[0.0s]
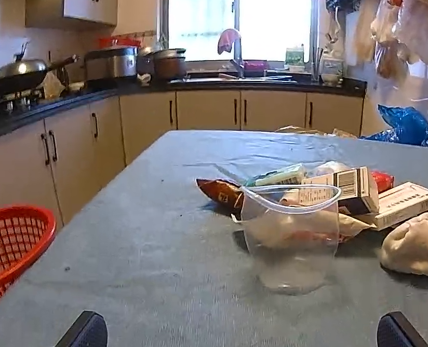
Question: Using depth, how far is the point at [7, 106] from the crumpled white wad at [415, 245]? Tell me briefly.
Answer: About 53.1 inches, straight-line.

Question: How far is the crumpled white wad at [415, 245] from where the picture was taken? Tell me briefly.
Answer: 8.6 inches.

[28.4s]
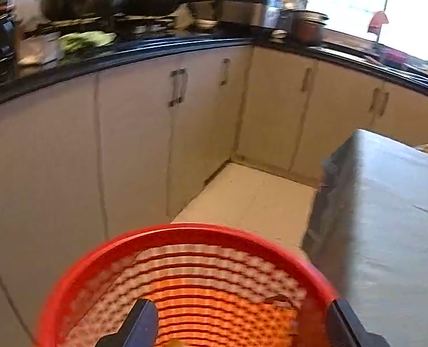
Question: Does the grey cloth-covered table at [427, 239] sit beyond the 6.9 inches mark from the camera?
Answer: yep

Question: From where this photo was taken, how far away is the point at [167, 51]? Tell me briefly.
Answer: It's about 37.0 inches away.

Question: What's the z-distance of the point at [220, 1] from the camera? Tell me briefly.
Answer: The depth is 63.5 inches.

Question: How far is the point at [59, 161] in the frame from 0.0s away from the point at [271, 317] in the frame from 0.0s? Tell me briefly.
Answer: I'd say 50.2 inches.

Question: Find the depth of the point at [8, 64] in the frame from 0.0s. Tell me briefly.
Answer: 48.4 inches, roughly.

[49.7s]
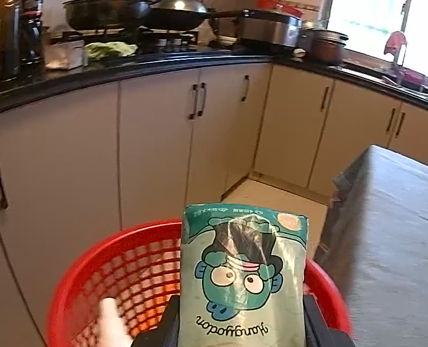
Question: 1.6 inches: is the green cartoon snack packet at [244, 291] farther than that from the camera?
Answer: yep

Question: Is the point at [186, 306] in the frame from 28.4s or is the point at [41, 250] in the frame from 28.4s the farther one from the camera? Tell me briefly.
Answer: That's the point at [41, 250] in the frame from 28.4s.

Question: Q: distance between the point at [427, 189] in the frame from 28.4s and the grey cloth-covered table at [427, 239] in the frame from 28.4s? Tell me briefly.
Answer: 6.3 inches

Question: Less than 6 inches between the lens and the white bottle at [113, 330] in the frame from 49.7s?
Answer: nope

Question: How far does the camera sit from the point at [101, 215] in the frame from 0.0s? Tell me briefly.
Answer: Depth: 14.0 inches.

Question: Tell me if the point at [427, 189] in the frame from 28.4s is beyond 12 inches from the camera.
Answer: yep

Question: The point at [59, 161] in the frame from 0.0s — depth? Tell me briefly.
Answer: That's 49.4 inches.

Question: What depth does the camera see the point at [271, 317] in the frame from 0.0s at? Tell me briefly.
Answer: Somewhere near 8.0 inches.

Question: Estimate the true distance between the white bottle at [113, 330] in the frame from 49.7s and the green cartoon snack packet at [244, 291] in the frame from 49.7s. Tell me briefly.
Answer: Straight line: 6.3 inches.

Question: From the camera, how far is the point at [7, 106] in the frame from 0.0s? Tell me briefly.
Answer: 42.0 inches, roughly.

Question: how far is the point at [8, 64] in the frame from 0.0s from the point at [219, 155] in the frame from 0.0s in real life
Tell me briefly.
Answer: The distance is about 50.6 inches.

